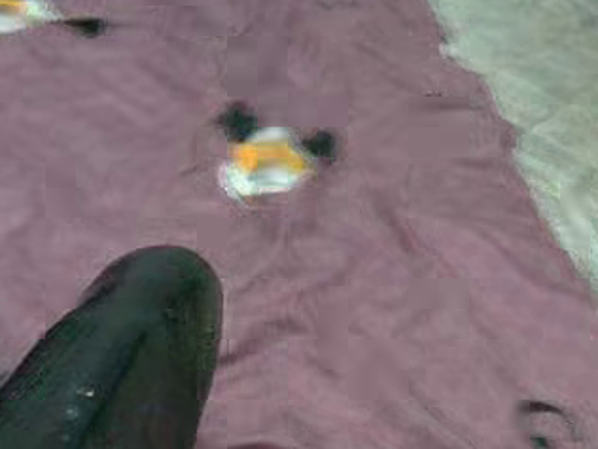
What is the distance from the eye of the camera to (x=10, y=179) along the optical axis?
622 mm

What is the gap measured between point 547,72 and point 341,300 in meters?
0.571

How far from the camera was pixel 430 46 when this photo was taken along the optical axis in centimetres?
90.7

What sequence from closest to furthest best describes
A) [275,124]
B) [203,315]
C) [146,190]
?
[203,315] < [146,190] < [275,124]

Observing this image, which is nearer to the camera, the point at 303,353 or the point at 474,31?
the point at 303,353

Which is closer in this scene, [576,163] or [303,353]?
[303,353]

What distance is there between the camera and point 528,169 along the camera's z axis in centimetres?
78.2

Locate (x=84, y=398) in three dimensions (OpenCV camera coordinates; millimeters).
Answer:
(-18, 15, 68)

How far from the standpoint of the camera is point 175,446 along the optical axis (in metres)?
0.087

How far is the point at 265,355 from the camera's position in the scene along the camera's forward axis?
0.514m

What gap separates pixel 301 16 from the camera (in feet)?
2.964

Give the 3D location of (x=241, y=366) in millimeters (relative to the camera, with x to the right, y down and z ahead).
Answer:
(-36, 92, 505)

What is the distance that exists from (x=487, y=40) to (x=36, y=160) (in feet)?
2.021

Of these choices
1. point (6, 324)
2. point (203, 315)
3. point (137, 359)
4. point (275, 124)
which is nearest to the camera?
point (137, 359)

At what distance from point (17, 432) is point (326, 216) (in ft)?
1.870

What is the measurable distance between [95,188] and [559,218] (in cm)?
42.1

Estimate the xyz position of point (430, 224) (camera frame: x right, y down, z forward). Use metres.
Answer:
(0.109, 0.000, 0.631)

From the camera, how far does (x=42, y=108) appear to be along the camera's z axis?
0.699m

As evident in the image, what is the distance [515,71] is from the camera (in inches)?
37.81

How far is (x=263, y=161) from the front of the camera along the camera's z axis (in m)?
0.680

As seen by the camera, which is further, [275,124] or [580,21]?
[580,21]

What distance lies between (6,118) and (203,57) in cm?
20.3
